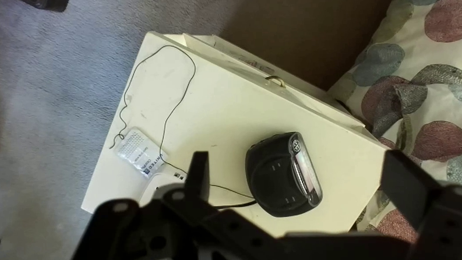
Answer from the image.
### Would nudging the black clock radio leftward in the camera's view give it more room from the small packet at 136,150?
no

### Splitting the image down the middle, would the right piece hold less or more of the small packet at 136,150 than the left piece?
less

